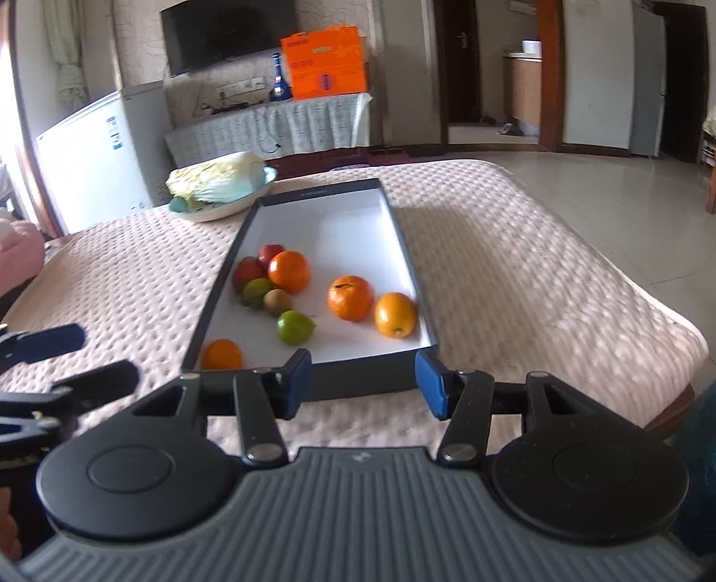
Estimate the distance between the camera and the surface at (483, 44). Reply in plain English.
In this image, the depth of the surface at (483, 44) is roughly 8.7 feet.

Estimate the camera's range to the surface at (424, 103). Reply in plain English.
The estimated depth of the surface at (424, 103) from the camera is 6.5 feet.

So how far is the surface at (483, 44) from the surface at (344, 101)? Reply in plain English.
The straight-line distance between the surface at (483, 44) and the surface at (344, 101) is 7.3 feet.

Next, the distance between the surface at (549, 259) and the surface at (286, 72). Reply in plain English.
A string stretched from the surface at (549, 259) to the surface at (286, 72) would measure 6.7 feet.

